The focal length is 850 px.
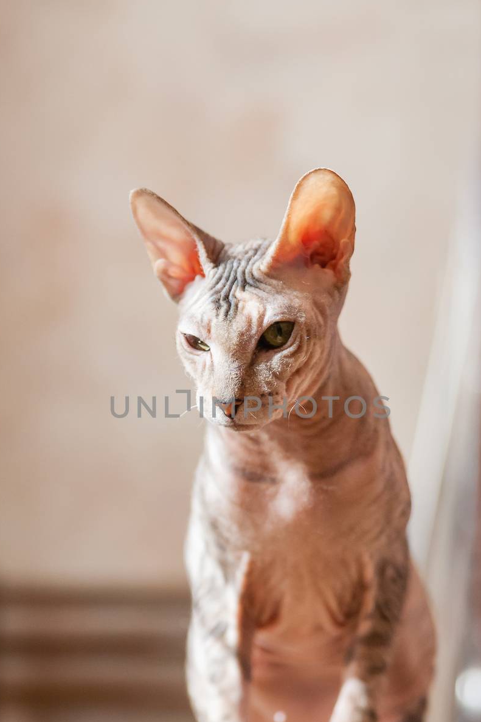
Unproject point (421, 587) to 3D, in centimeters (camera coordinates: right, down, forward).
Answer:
(12, 15, 57)

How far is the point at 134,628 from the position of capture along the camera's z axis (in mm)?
1933

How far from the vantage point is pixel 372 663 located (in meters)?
0.49

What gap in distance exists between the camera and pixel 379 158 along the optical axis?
183 centimetres

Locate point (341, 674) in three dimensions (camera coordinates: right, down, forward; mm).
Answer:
(62, 192, 510)

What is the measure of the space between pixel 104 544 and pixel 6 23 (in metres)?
1.22

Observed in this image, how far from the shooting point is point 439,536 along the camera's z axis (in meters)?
1.30

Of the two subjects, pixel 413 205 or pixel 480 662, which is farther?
pixel 413 205

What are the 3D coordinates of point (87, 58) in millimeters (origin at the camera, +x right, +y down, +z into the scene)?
(-343, -675, 1945)

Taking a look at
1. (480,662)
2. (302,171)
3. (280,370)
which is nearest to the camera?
(280,370)

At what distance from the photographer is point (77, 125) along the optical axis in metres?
1.96

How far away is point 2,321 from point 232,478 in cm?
165

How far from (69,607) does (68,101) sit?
3.81 feet

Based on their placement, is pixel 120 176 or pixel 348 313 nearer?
pixel 348 313

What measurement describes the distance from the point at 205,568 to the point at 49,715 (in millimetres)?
1631

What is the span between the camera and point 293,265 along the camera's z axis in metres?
0.45

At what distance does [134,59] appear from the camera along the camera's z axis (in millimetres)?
1929

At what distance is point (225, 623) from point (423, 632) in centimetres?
15

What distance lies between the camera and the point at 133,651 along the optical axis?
1897mm

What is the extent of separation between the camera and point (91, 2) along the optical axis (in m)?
1.94

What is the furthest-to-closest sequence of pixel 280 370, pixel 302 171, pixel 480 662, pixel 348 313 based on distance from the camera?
1. pixel 302 171
2. pixel 480 662
3. pixel 348 313
4. pixel 280 370

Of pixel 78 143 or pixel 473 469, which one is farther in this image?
pixel 78 143

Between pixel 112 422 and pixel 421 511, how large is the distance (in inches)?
43.3
